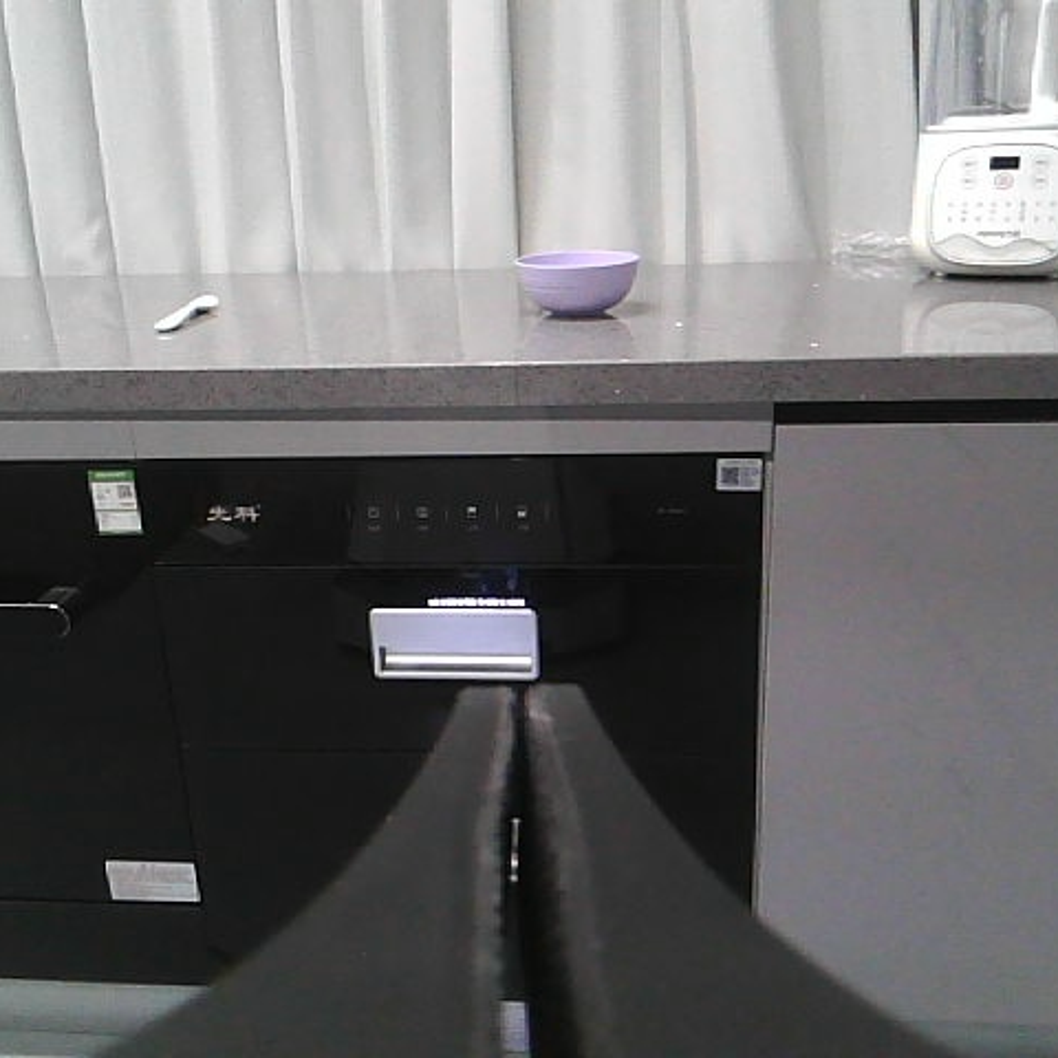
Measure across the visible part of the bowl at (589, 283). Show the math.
Real size ~ 11.4 cm
Edges: (521, 283), (631, 283)
Size in pixels = 631 - 521 = 110 px
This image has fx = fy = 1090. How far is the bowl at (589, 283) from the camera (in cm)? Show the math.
Depth = focal length * real size / size in pixels = 1090 * 11.4 / 110 = 113.0 cm
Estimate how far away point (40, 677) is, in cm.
110.8
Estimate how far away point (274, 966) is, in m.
0.067
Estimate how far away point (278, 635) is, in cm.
107.0
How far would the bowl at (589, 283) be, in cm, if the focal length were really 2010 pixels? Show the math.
Depth = focal length * real size / size in pixels = 2010 * 11.4 / 110 = 208.3 cm
